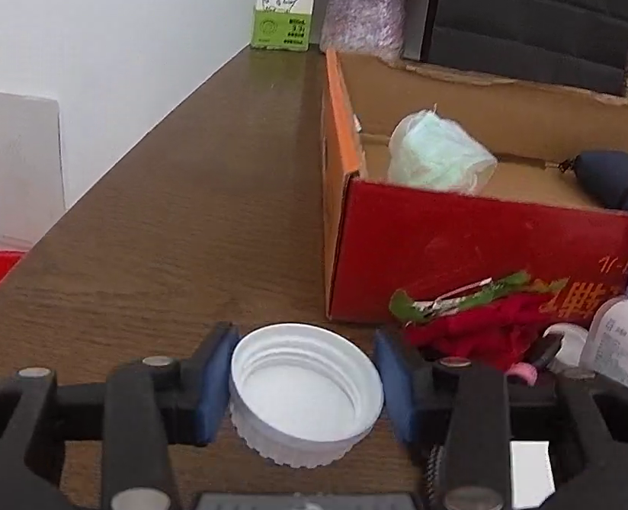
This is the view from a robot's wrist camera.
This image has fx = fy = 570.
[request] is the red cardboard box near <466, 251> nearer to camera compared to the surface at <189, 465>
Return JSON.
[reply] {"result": false}
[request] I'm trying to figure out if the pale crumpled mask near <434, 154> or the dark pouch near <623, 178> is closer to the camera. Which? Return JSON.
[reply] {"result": "pale crumpled mask"}
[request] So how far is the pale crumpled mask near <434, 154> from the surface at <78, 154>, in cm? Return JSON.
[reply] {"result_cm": 78.3}
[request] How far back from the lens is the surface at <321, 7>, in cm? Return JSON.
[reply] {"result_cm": 67.7}
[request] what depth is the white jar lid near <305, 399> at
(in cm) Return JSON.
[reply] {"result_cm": 13.1}
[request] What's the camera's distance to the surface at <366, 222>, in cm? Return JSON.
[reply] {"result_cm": 22.5}
